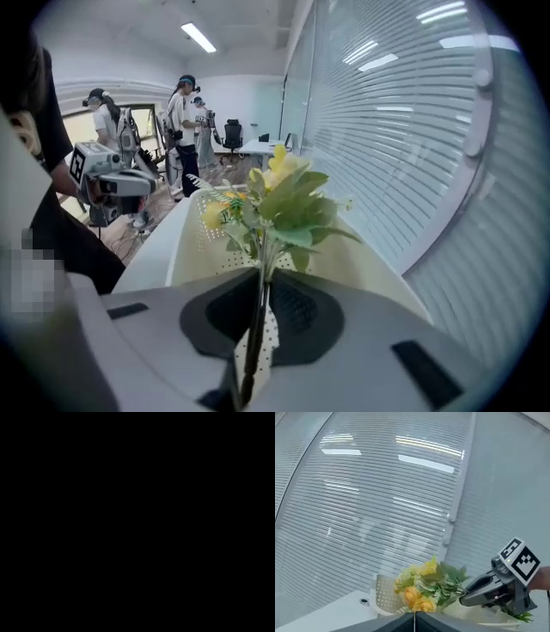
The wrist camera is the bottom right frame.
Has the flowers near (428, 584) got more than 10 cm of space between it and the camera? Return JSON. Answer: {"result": true}
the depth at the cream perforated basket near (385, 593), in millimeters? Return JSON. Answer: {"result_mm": 357}
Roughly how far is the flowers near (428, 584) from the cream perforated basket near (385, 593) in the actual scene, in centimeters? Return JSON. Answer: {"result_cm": 19}
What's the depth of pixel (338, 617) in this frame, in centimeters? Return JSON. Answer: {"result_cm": 27}
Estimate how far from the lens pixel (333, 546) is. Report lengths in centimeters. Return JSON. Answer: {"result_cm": 60}
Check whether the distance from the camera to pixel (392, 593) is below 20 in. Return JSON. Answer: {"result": true}
